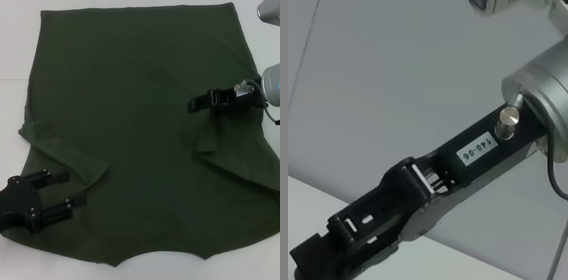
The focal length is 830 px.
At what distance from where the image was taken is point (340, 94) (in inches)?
39.53

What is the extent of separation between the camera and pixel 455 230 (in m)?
0.945

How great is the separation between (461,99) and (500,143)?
0.454 meters

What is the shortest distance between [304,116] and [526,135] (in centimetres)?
57.8

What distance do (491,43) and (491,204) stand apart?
0.579 ft

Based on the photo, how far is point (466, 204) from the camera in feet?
3.079

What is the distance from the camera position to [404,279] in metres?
0.779

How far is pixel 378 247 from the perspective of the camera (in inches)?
20.06

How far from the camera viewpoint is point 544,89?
485mm

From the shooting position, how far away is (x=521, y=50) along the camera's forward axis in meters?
0.910

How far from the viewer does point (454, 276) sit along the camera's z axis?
0.840 meters

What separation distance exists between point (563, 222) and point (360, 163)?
0.249 meters

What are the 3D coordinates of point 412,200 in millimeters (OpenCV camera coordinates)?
(-9, 35, 484)

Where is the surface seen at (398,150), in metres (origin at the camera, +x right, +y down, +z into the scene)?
(-0.034, 0.012, 0.973)

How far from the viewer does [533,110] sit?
492mm

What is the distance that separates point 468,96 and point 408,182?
46.1 cm

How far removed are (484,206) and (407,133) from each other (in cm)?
12.3

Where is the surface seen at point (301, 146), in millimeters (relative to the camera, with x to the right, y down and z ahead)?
(-159, 8, 1030)
